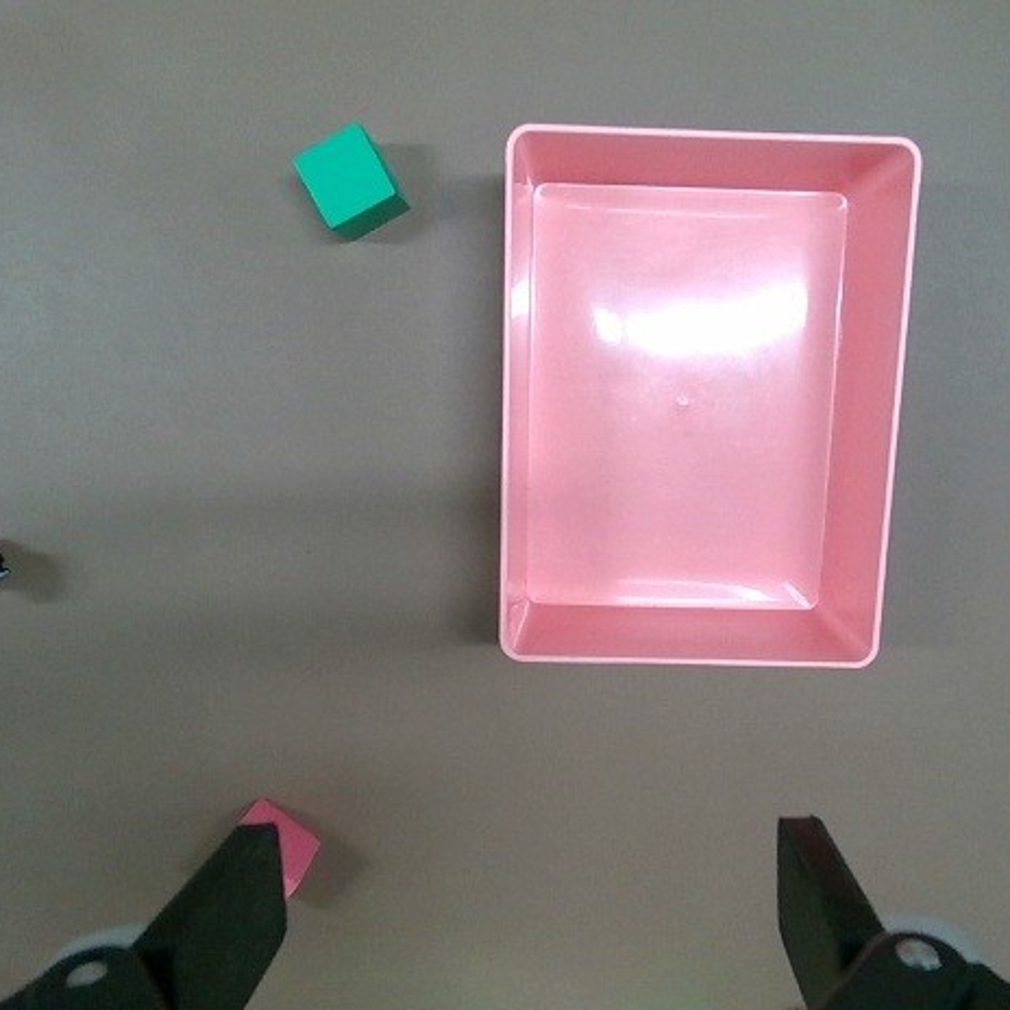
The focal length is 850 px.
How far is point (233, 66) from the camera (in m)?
0.56
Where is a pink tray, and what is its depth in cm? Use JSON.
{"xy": [708, 284], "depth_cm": 58.8}
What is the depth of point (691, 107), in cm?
56.7
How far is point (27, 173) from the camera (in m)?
0.57
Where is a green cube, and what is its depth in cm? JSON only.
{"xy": [355, 194], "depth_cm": 53.0}
